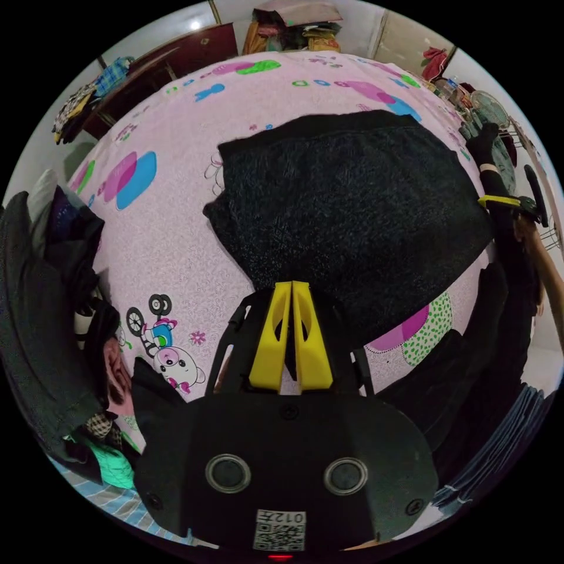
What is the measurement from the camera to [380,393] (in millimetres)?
223

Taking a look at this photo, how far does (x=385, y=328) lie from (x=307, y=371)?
0.622 feet

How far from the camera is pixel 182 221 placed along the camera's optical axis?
0.738ft

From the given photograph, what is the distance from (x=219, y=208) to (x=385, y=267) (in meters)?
0.232

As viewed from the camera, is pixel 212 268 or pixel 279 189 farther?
pixel 212 268

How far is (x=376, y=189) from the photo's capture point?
189 mm

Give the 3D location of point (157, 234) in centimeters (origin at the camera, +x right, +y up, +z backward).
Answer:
(-21.9, 9.0, -22.6)

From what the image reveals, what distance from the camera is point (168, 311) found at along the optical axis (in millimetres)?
227

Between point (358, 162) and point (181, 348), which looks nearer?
point (358, 162)

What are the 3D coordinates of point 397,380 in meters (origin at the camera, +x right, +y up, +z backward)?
(0.203, -0.170, -0.225)

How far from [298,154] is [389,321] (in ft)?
0.888

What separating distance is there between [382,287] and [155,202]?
15.75 inches

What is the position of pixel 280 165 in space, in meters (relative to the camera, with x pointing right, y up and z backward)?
(-0.006, 0.169, -0.194)

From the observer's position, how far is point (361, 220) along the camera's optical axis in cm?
18.8

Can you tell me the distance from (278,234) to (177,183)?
0.735 ft

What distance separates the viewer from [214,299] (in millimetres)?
226

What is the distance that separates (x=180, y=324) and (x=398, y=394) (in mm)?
384

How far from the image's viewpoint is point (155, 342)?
9.00 inches

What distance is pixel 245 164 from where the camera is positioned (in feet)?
0.627

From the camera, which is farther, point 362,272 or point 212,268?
point 212,268

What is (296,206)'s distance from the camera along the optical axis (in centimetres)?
18.9
